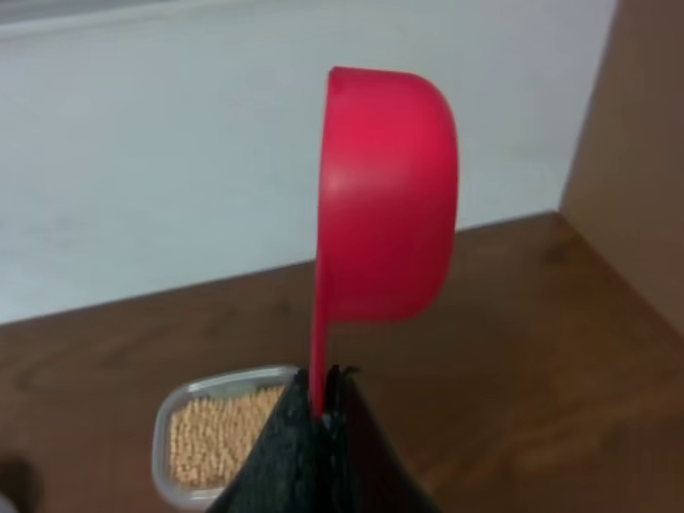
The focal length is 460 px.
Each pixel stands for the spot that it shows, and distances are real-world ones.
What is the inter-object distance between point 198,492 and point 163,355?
22.5cm

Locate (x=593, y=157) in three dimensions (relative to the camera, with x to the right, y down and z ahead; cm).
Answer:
(34.6, -13.7, 65.8)

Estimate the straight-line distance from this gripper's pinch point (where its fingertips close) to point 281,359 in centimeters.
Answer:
49.1

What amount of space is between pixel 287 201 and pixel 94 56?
269mm

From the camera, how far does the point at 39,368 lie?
0.57 m

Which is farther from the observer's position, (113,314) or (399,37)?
(113,314)

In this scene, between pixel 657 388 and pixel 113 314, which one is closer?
pixel 657 388

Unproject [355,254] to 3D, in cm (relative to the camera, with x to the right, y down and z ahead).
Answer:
(0.2, 0.0, 8.6)

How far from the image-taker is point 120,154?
19.80 inches

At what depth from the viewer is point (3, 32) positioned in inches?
16.05

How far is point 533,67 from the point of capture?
0.58 meters

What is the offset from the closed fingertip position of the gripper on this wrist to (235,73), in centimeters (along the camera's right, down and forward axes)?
(-10.8, -23.0, 39.1)

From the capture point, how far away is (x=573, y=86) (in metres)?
0.61

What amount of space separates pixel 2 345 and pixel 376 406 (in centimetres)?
51.4

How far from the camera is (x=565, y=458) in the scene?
0.47m

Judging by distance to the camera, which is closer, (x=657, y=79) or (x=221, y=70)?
(x=221, y=70)

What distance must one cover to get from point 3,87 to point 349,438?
1.743 ft

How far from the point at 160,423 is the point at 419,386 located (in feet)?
0.93

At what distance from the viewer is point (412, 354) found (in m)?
0.57

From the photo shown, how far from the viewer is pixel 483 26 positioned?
0.53 m

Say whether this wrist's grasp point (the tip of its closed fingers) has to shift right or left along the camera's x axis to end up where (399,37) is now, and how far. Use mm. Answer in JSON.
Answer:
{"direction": "right", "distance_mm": 69}

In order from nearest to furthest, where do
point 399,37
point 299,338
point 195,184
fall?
point 399,37
point 195,184
point 299,338

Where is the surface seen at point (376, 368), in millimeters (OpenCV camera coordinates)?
(41, 134, 556)

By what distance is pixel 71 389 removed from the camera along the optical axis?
548 mm

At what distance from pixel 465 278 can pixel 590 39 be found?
33.5 centimetres

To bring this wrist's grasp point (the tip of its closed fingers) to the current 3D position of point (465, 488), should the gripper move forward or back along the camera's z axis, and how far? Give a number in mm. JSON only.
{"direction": "forward", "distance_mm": 359}

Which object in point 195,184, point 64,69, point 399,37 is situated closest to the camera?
point 64,69
